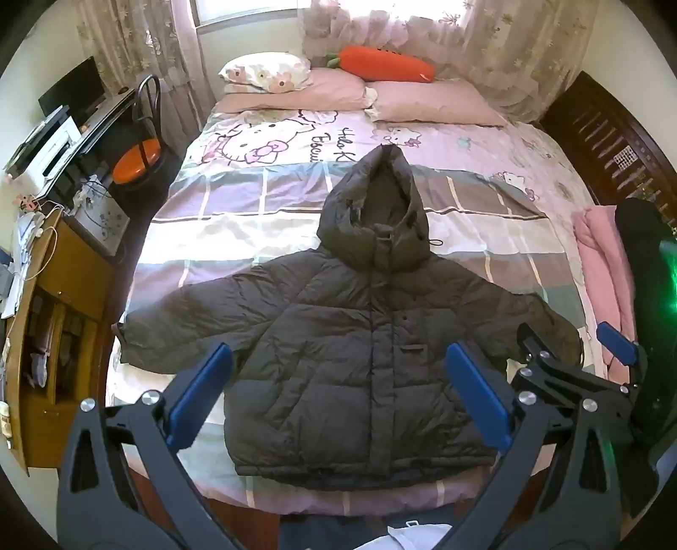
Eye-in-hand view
Depth comparison of point 490,287 and point 319,51: the farther is point 319,51.
Point 337,353 appears at a camera distance of 509 mm.
The range from the camera to point 213,81 is 1062 mm.
In camera coordinates, point 245,324 has a depth of 514 mm.
The 3D distance between point 319,51 and point 213,81 comes to 631 mm.
The distance between the lens and point 497,201 is 747 mm.
The camera sees point 241,433 at a depth of 410 mm.
